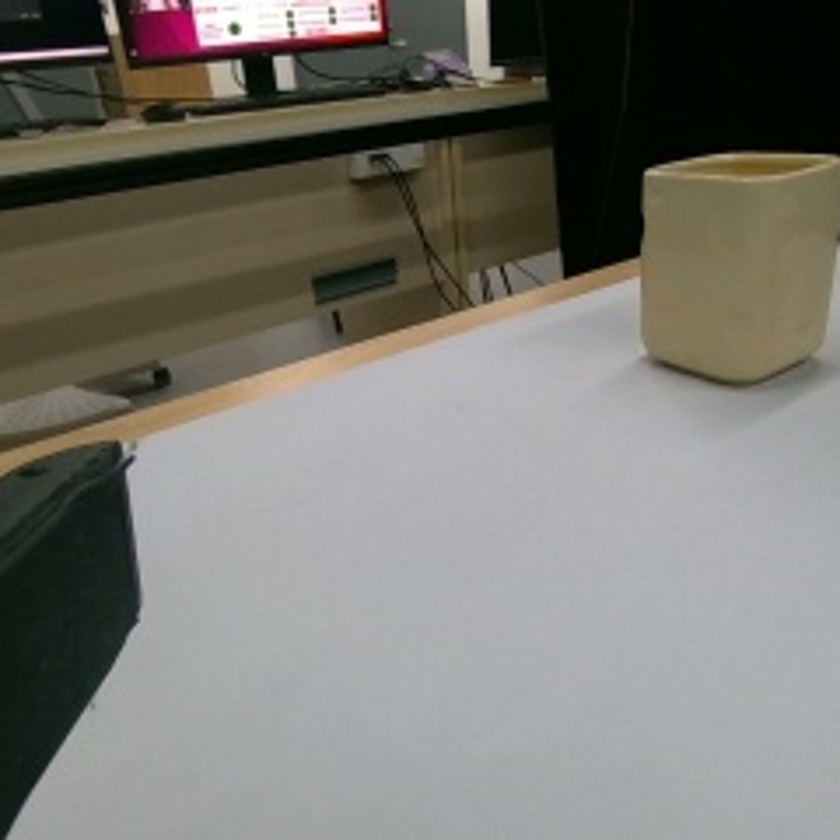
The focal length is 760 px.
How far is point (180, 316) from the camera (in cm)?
147.3
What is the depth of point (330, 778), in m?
0.202
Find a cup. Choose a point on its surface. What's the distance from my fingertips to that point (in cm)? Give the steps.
Where the fingertips would meet: pixel (486, 470), depth ≈ 11.4 cm
Cup: pixel (743, 211), depth ≈ 36.5 cm
Forward = object depth - fingertip depth = 36.5 - 11.4 = 25.1 cm
Right of the fingertips ≈ 14.5 cm
Down from the fingertips ≈ -10.8 cm
Straight-line distance = √(forward² + right² + down²) = √(25.1² + 14.5² + (-10.8)²) = 30.9 cm
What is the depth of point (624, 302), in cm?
56.6
